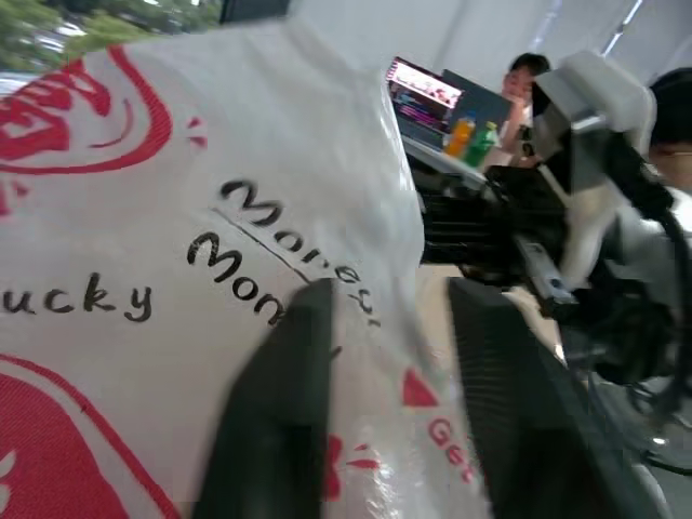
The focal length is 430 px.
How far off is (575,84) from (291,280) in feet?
0.40

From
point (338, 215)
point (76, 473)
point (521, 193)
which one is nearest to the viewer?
point (76, 473)

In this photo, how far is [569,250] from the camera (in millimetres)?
175

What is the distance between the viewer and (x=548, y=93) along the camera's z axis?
0.15 meters

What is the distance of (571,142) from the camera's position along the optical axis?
5.58 inches

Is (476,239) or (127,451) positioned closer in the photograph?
(127,451)

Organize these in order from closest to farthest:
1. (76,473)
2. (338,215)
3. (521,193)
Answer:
(76,473) < (338,215) < (521,193)

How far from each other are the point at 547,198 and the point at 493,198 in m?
0.02

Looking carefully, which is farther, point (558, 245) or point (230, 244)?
point (558, 245)

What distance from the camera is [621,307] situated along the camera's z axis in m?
0.20

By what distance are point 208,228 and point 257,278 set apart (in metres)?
0.02

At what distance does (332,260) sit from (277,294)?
0.062 ft

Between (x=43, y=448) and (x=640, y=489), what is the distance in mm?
111

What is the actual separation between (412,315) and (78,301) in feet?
0.30

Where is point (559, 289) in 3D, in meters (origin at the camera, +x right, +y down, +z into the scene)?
(0.080, 0.010, 0.158)

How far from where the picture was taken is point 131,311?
10.0 cm

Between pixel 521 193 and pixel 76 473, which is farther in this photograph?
pixel 521 193

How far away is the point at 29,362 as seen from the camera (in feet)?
0.32

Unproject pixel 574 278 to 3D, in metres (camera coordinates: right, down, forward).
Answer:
(0.097, 0.007, 0.180)

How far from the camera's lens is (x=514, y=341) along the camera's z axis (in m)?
0.07

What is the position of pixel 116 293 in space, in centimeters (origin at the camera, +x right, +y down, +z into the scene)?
(-5.5, 0.8, 10.2)

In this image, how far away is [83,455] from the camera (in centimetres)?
9.1

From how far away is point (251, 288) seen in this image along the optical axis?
11.1cm
